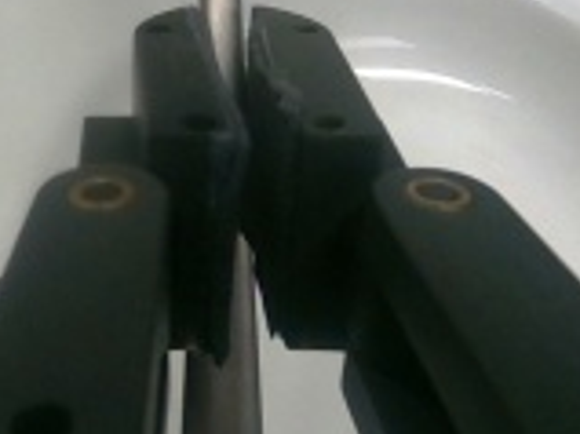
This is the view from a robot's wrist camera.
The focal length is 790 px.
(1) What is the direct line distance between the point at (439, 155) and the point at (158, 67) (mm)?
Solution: ~101 millimeters
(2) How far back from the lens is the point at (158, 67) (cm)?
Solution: ~9.4 centimeters
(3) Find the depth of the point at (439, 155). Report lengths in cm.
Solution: ~18.2 centimeters
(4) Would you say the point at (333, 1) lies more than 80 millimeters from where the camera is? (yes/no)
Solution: yes
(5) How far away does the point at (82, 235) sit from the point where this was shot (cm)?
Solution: ~7.2 centimeters
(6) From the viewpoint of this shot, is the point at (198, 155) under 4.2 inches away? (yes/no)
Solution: yes
